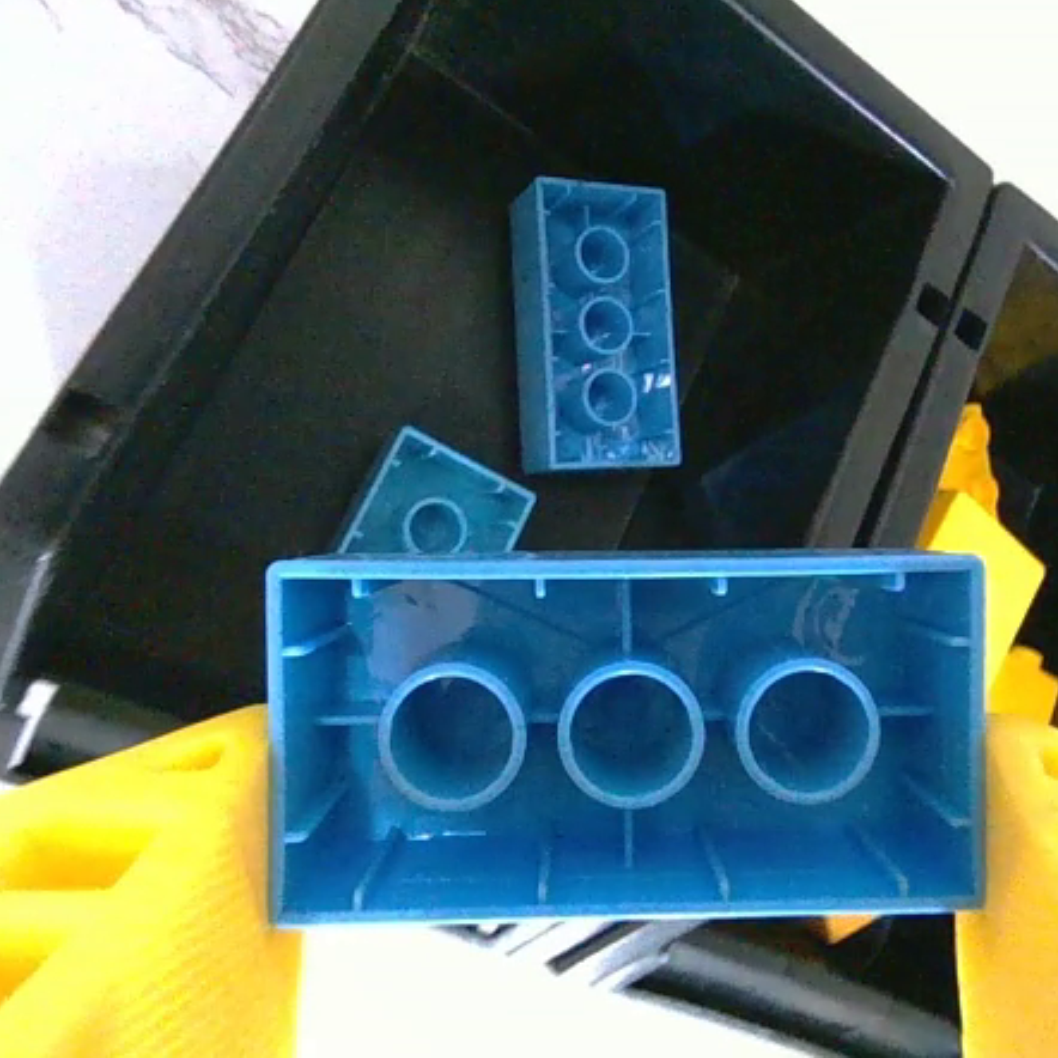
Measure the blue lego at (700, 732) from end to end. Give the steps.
Physical span ≈ 6.2 cm
Edge pixels: (275, 742), (983, 727)
Span in pixels = sqrt((983 - 275)^2 + (742 - 727)^2) = 708 px
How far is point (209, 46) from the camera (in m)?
0.20
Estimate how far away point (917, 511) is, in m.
0.17
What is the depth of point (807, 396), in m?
0.19
